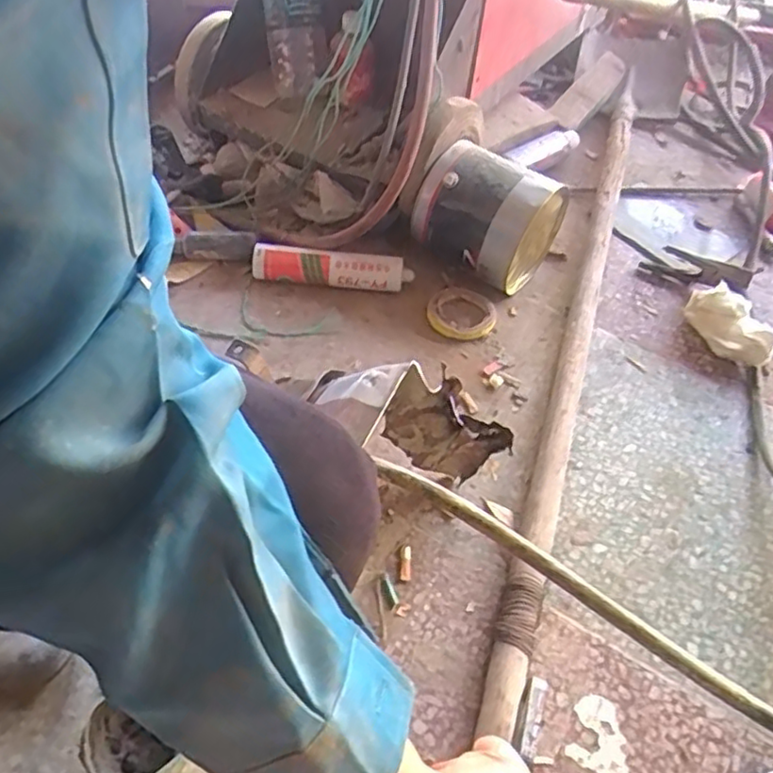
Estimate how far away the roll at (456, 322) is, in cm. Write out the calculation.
Opposite edges: (426, 314), (496, 314)
True span ≈ 9.6 cm
Span in pixels = 496 - 426 = 70 px
Focal length ≈ 660 px
Distance from the camera = focal length * true span / span in pixels = 660 * 9.6 / 70 = 90.5 cm
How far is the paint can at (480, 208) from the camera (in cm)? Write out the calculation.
Opposite edges: (422, 181), (551, 245)
True span ≈ 20.1 cm
Span in pixels = sqrt((551 - 422)^2 + (245 - 181)^2) = 144 px
Distance from the camera = focal length * true span / span in pixels = 660 * 20.1 / 144 = 92.1 cm
